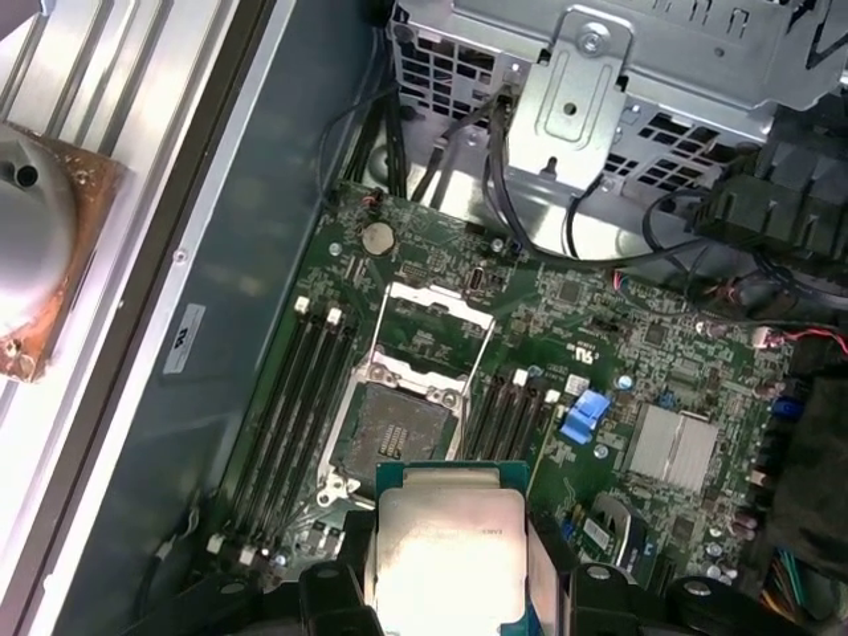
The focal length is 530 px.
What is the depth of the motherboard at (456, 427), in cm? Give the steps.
Actual size: about 30.8 cm
Edge pixels: (266, 362), (753, 530)
Size in the image = sqrt((753 - 266)^2 + (530 - 362)^2) = 515 px
Depth = focal length * actual size / size in the image = 530 * 30.8 / 515 = 31.7 cm
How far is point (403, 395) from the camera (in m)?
0.319
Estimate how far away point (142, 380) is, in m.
0.174
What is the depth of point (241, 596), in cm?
10.0
